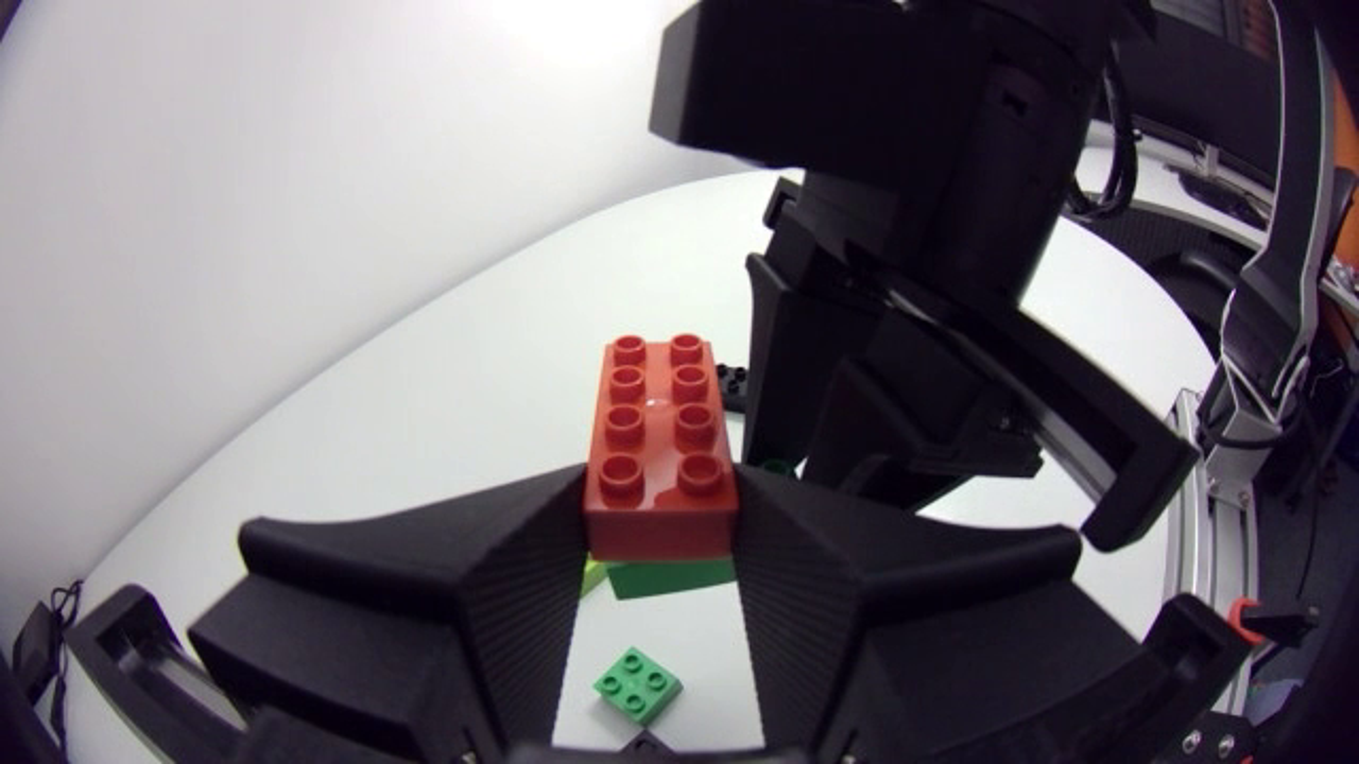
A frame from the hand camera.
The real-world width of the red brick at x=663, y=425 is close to 0.031 meters.
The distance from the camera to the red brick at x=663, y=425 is 0.112 meters.
